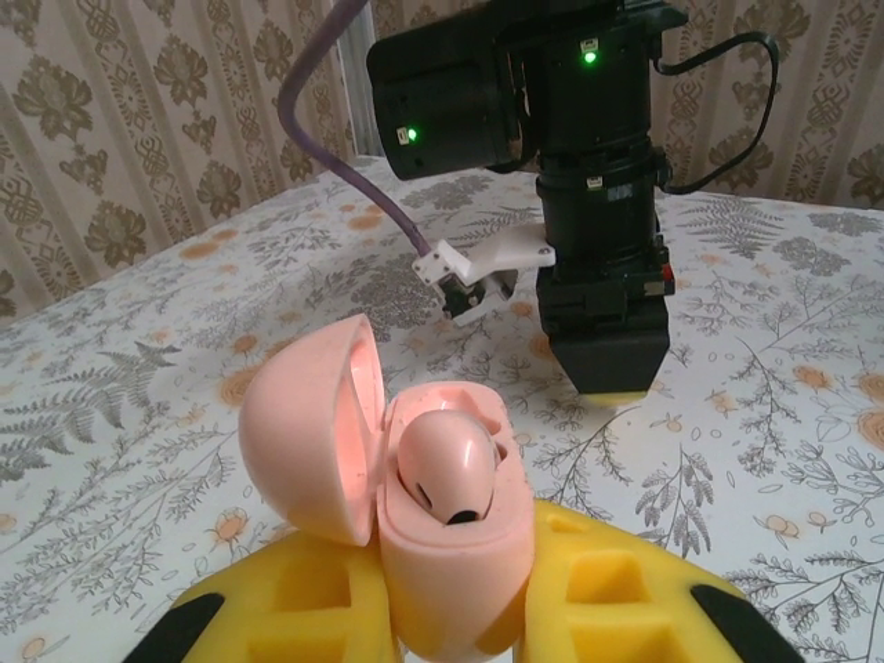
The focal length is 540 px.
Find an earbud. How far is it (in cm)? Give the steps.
Position in the image: (446, 449)
Edge pixels: (447, 410), (447, 524)
Size in pixels = 524 − 410 = 114 px
Physical size ≈ 1.4 cm
Distance from the camera = focal length × physical size ÷ size in pixels = 540 × 1.4 ÷ 114 = 6.6 cm
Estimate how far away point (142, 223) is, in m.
0.599
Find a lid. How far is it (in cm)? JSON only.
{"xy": [311, 417], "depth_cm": 6.1}
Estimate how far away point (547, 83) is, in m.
0.239
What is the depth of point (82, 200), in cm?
54.1
